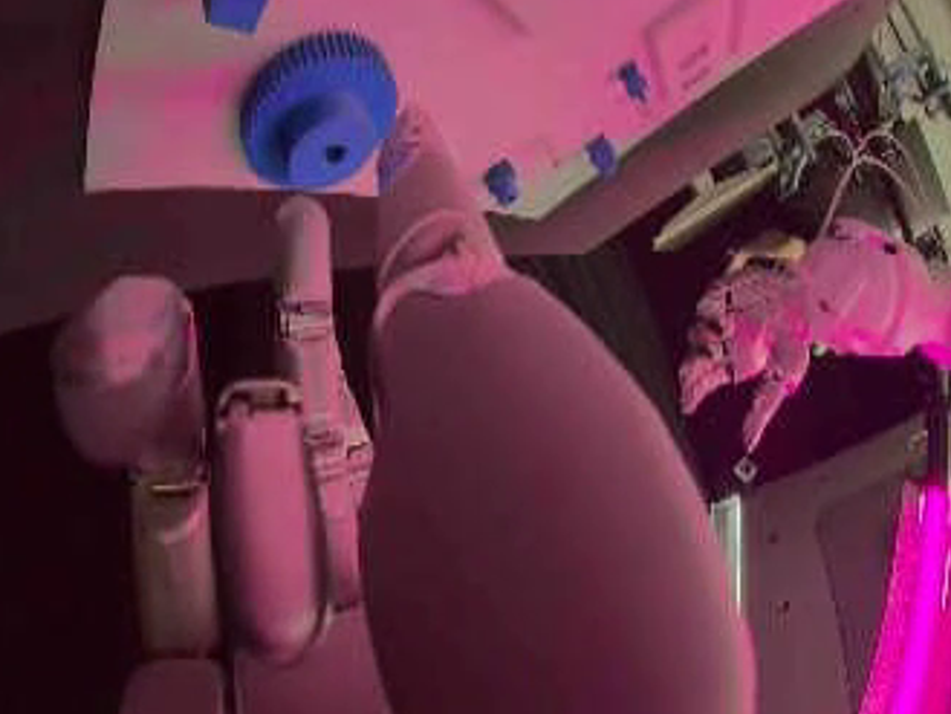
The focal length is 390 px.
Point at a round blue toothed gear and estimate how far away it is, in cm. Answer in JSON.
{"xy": [313, 111], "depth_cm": 11.9}
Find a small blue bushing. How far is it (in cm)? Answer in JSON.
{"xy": [501, 180], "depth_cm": 24.8}
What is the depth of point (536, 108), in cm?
20.6
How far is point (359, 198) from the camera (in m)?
0.221
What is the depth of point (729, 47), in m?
0.196
